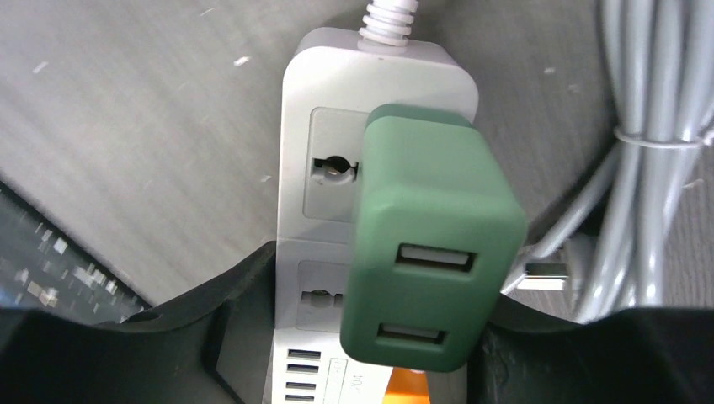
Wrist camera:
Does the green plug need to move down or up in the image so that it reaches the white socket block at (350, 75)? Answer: up
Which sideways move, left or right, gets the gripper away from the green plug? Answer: left
